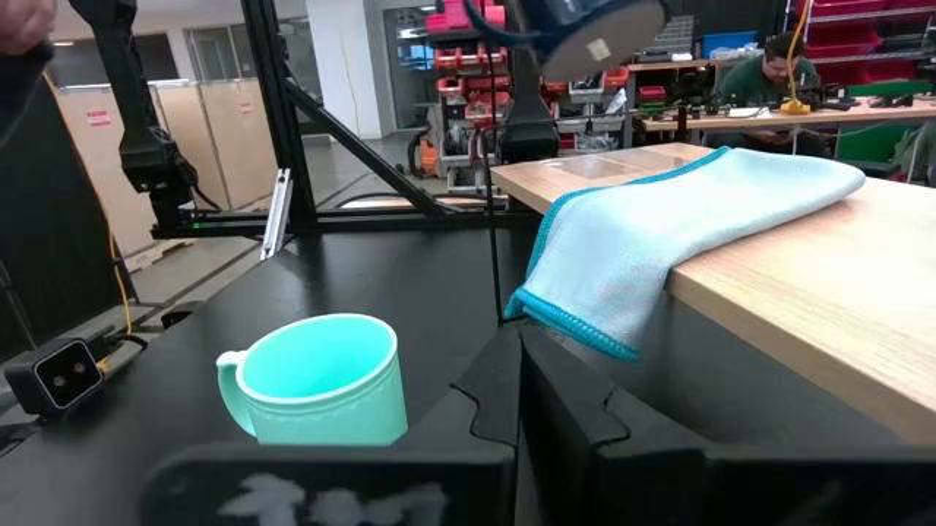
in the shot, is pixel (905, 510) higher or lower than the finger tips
Pixel (905, 510) is lower in the shot.
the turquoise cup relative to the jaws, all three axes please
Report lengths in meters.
0.103 m left, 0.102 m down and 0.161 m forward in the hand's frame.
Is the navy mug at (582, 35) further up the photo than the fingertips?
Yes.
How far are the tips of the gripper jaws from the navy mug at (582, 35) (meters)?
That's about 0.237 m.
